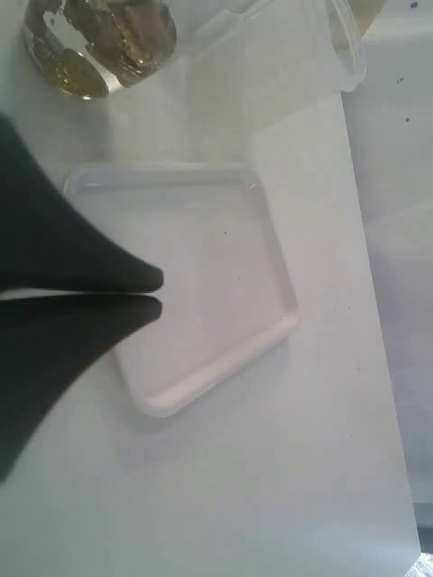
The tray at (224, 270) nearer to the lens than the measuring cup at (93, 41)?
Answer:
No
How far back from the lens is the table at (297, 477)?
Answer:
46.1 cm
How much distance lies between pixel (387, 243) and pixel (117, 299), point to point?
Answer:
63.0 cm
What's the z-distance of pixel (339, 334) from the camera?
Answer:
57.9 cm
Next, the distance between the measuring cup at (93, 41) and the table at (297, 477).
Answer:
42.4 cm
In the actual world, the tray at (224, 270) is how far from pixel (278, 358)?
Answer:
11.5 cm
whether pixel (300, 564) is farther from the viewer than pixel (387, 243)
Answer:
No
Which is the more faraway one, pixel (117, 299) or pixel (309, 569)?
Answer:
Pixel (309, 569)
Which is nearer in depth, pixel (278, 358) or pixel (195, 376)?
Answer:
Pixel (195, 376)
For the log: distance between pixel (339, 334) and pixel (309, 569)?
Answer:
26.4 cm
